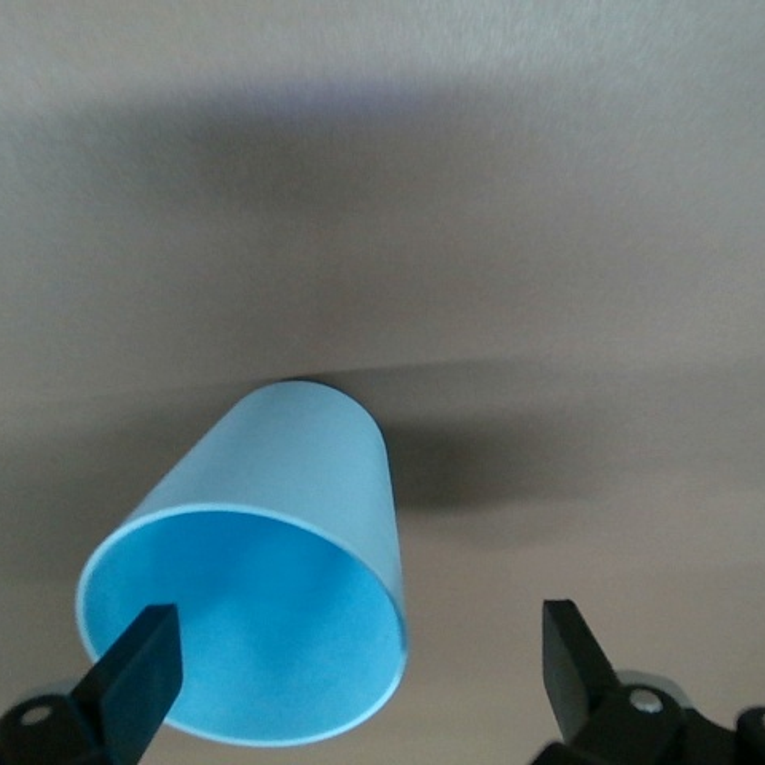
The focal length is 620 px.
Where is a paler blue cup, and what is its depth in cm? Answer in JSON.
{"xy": [266, 534], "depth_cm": 21.1}
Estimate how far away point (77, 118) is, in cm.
17.0
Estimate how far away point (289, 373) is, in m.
0.202
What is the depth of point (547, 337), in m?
0.193
